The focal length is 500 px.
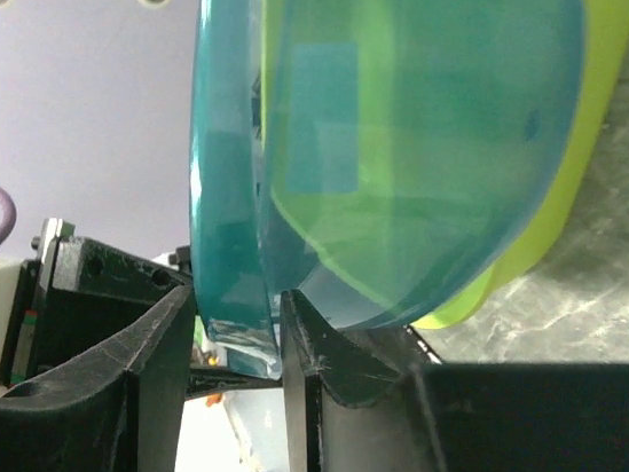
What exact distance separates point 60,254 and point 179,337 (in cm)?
9.6

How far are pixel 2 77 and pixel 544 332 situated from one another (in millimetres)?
635

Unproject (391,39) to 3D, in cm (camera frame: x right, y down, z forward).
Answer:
(2.1, -5.4, 14.0)

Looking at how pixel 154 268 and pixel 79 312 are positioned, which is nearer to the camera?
pixel 79 312

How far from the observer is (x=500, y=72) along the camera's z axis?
161 millimetres

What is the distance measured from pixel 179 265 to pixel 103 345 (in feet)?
1.35

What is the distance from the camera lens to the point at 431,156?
0.16 metres

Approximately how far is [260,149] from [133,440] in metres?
0.08

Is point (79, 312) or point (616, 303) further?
point (616, 303)

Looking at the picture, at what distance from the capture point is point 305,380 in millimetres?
83

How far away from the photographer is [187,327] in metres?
0.13

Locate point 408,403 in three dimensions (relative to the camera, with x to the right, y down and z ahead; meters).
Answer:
(0.007, 0.013, 0.039)

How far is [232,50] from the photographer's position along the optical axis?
0.12 metres

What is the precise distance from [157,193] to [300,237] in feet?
2.15

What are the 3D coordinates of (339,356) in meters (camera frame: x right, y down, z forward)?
(0.004, 0.022, 0.090)

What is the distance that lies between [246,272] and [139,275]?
88 mm

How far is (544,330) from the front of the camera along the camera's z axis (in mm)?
312

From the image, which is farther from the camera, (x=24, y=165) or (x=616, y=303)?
(x=24, y=165)

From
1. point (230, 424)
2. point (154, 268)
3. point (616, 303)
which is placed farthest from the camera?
point (230, 424)

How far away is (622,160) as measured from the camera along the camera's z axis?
26.1 centimetres

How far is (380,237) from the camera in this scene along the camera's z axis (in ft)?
0.53

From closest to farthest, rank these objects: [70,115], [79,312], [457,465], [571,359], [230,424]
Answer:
[457,465]
[79,312]
[571,359]
[70,115]
[230,424]

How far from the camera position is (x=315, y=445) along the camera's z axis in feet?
0.24
